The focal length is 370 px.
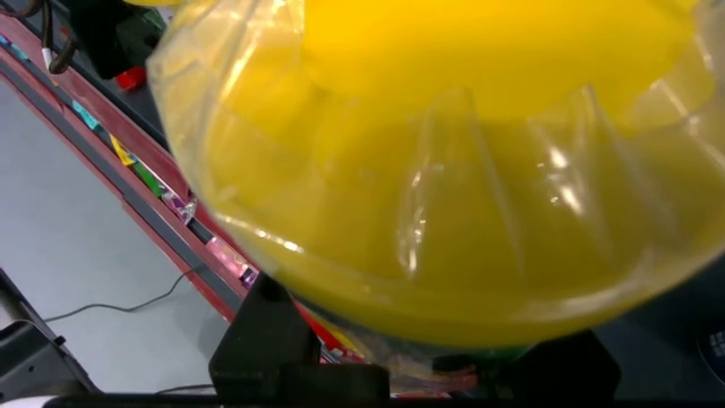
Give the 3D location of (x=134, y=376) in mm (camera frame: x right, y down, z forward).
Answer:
(-674, 499, 1107)

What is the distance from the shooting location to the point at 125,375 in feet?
3.638

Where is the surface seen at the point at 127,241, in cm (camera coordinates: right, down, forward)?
(-81.7, 11.9, 129.9)

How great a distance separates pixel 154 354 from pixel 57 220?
25.65 inches

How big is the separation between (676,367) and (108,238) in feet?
4.994

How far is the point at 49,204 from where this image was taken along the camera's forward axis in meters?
1.375

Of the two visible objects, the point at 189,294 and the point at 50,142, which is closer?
the point at 189,294

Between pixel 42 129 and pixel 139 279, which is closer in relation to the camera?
pixel 139 279

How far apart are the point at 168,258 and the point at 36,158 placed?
0.756 metres

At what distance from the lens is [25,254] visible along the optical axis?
128.8 centimetres

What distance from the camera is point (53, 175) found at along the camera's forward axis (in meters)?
1.433

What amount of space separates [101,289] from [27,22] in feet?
3.186

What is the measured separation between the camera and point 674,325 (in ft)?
0.964

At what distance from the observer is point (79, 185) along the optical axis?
4.631 feet

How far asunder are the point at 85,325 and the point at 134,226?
13.60 inches

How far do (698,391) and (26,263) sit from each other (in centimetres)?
170.9

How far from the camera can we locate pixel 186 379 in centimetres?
110.0

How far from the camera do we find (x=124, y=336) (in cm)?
115.9

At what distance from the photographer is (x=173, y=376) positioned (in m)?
1.104

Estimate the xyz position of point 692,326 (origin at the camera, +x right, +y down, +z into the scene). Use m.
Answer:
(0.256, 0.092, 0.292)
